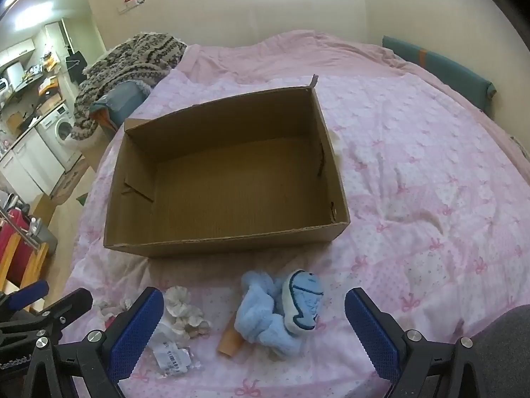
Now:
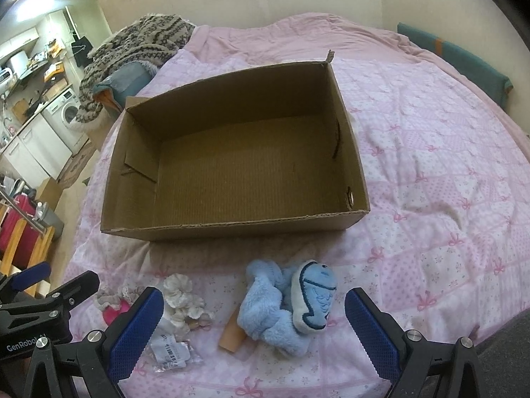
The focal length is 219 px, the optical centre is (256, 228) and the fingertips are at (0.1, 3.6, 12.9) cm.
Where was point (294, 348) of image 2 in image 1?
[287, 347]
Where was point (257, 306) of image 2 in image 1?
[251, 311]
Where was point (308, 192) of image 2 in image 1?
[295, 208]
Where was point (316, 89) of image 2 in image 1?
[300, 113]
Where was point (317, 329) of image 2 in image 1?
[307, 330]
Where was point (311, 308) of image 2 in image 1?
[300, 310]
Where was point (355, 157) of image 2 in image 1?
[337, 175]
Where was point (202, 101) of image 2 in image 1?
[195, 125]
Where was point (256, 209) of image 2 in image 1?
[248, 225]
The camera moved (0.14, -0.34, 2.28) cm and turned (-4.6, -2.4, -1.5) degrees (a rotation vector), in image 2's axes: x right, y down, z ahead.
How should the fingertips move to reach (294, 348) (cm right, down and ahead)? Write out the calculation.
In image 1: (287, 347)
Lens distortion: large, but it has little effect on this depth
Without the rotation = (287, 347) rotated by (4.6, 2.4, 1.5) degrees = (292, 327)
Disparity in y = 327 - 348 = -21 px
Pixels from centre = 327 - 228 = 99 px
Depth = (focal length * move down - pixels from centre * move ahead) / disparity = (219 * (-0.34) - 99 * 2.28) / (-21) = (-74.46 - 225.72) / (-21) = -300.18 / (-21) = 14.3 cm
Right of the camera ≈ 2.9 cm
Down from the camera ≈ 8.9 cm
From the fingertips = (right, down, depth) - fingertips = (2.9, 8.9, 14.3) - (0.1, 3.6, 12.9) = (2.8, 5.3, 1.4) cm
If I closed now, would that point be between the fingertips? no
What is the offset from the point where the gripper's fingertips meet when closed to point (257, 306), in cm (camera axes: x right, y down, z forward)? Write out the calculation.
In image 1: (251, 311)
Lens distortion: too large to triangulate
Depth ≈ 16.8 cm
Right of the camera ≈ 0.1 cm
Down from the camera ≈ 6.3 cm
From the fingertips = (right, down, depth) - fingertips = (0.1, 6.3, 16.8) - (0.1, 3.6, 12.9) = (0.0, 2.7, 3.9) cm
If I closed now, would that point be between the fingertips? no
